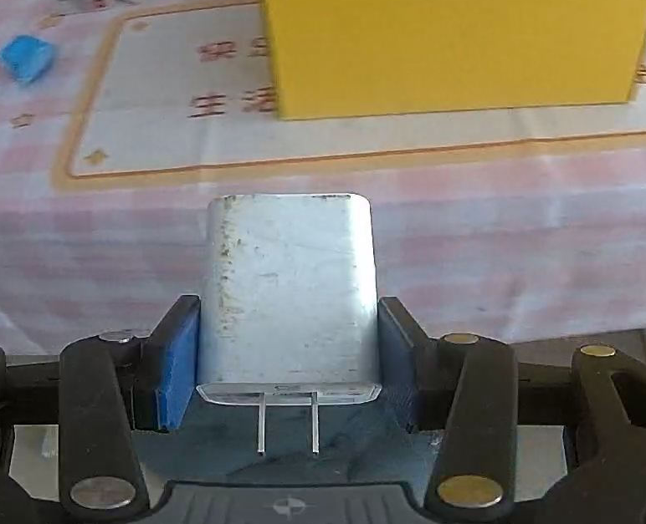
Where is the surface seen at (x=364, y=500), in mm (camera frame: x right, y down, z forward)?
(4, 24, 59)

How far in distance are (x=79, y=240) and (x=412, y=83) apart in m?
0.227

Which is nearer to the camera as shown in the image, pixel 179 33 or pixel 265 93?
pixel 265 93

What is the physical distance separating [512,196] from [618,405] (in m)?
0.281

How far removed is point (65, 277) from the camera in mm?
405

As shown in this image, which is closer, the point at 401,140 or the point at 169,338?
the point at 169,338

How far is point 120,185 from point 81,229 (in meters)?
0.037

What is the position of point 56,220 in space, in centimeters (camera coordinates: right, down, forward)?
(-16.3, -2.2, 36.1)

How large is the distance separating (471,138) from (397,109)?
0.165 feet

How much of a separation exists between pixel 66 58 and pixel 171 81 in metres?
0.108

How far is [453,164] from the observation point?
358 mm

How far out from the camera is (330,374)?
0.414ft

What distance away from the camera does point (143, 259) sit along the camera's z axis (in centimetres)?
38.1

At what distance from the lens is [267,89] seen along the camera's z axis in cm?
40.9

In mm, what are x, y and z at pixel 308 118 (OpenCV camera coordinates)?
(-9, -90, 388)

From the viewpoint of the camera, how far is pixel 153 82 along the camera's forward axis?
42.3 centimetres

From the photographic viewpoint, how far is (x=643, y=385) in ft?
0.268

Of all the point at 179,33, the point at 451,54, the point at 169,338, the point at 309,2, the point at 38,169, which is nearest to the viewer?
the point at 169,338

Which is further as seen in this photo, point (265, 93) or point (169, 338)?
point (265, 93)

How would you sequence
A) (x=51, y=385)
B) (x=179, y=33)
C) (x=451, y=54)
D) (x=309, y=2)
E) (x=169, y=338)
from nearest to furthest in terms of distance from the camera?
(x=51, y=385), (x=169, y=338), (x=309, y=2), (x=451, y=54), (x=179, y=33)

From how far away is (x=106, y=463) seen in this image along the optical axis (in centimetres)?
6.4

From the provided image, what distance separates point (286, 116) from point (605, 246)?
22.1 centimetres

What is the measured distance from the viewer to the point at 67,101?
0.420 metres
